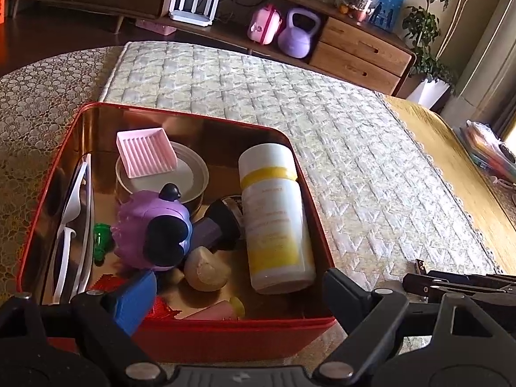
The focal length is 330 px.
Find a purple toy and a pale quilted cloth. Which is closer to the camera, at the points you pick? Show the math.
Purple toy: pixel (151, 232), depth ~ 18.6 cm
Pale quilted cloth: pixel (388, 210), depth ~ 36.2 cm
Comparison: 18.6 < 36.2
Closer to the camera: purple toy
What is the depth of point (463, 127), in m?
0.663
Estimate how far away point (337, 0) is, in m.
1.540
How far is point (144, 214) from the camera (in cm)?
18.9
